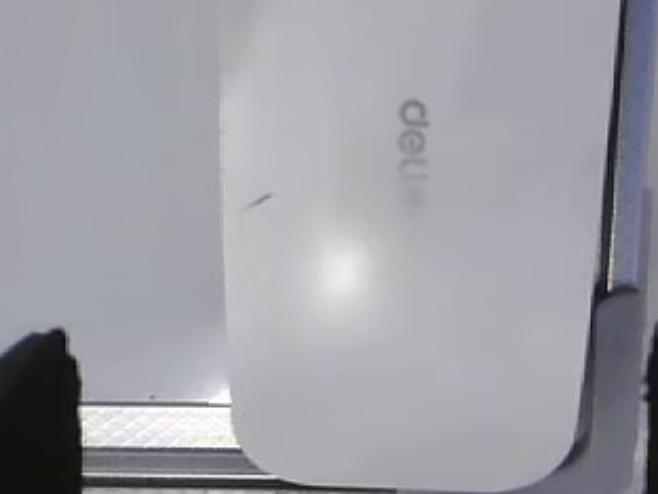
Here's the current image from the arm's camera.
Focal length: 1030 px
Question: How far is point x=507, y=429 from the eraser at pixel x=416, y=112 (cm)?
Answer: They're about 6cm apart.

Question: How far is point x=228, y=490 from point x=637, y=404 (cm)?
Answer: They're about 9cm apart.

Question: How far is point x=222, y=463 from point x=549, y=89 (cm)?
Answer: They're about 11cm apart.

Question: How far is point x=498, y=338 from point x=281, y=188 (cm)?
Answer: They're about 4cm apart.

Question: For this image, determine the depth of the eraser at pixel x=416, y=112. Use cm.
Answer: The depth is 16cm.

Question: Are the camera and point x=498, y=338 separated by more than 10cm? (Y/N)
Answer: Y

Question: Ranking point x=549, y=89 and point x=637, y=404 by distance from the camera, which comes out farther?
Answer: Point x=637, y=404 is the farther one.

